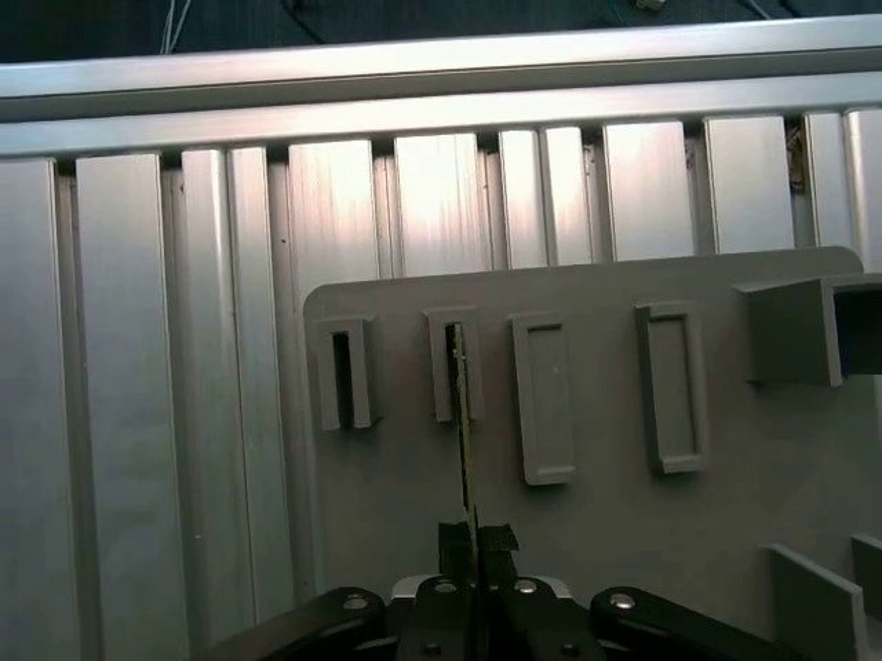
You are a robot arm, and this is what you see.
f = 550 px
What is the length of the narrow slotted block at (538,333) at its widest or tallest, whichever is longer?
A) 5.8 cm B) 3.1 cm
A

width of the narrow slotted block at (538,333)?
1.8 cm.

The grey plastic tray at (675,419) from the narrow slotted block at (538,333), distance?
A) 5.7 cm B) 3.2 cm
A

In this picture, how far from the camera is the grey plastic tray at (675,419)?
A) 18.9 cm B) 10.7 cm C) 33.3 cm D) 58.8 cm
A

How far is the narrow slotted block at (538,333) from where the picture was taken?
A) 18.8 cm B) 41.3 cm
A

